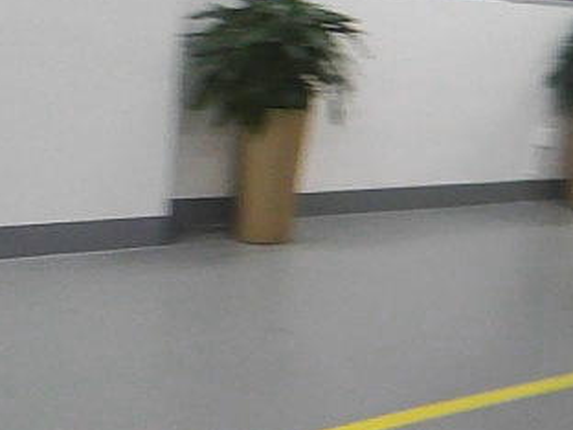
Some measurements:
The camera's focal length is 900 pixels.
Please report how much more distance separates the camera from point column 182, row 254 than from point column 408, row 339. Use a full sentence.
The difference in camera distance, point column 182, row 254 minus point column 408, row 339, is 0.56 m.
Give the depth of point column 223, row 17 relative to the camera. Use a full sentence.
Judging by eye, point column 223, row 17 is 3.23 m from the camera.
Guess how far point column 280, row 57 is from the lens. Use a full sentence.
The distance from the camera to point column 280, row 57 comes out to 3.16 m.
